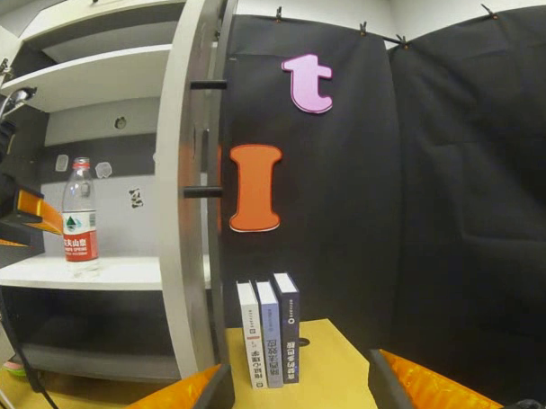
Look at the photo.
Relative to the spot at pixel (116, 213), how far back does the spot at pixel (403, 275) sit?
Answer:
Around 290 millimeters.
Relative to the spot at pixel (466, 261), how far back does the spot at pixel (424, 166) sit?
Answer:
Around 168 millimeters.
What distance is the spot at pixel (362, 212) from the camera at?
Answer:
Around 988 millimeters.
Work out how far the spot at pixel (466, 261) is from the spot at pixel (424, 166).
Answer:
Around 402 millimeters.
